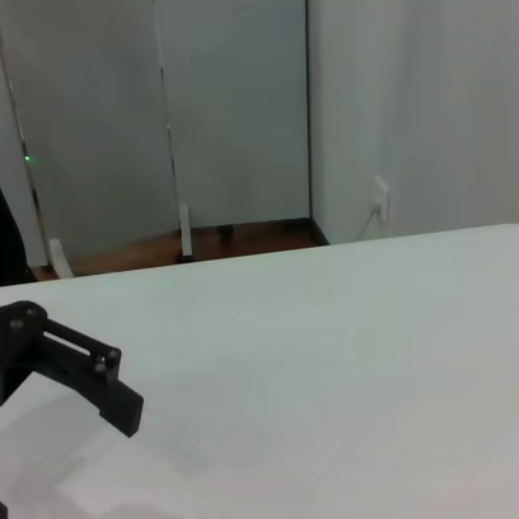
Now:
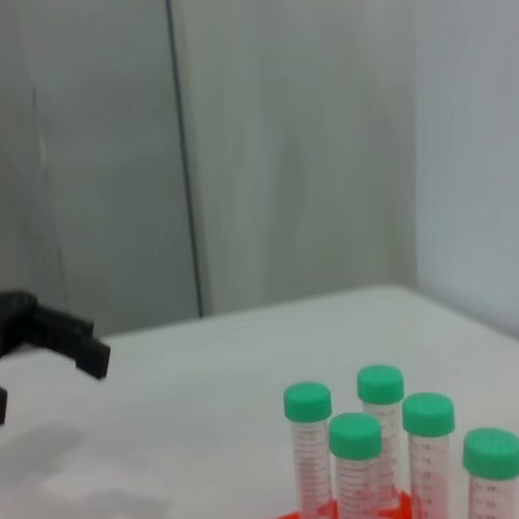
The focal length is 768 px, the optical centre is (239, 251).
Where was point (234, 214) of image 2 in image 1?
[355, 70]
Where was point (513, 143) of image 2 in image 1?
out of view
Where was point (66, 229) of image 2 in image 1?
[171, 65]
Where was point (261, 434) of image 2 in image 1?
[329, 459]
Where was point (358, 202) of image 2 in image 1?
[504, 89]
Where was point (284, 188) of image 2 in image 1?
[416, 52]
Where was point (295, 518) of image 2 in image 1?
out of view
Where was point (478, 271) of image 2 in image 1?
out of view
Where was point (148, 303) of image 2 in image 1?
[253, 152]
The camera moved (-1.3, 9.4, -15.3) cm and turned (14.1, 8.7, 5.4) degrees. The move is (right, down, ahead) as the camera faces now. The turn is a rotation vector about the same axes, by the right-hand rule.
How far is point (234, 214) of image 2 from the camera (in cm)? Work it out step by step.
In image 1: (355, 70)
Lens distortion: small
Corrected for the turn = (355, 70) rotated by (-14.1, -8.7, -5.4) degrees = (227, 259)
Parallax in y = 259 - 214 = 45 px
Pixels from centre = 259 - 251 = 8 px
Depth = (focal length * move down - pixels from centre * move ahead) / parallax = (768 * 9.4 - 8 * (-15.3)) / 45 = (7219.2 - (-122.4)) / 45 = 7341.6 / 45 = 163.1 cm
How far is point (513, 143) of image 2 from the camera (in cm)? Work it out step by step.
In image 1: out of view, so can't triangulate
Depth ≈ 67.7 cm
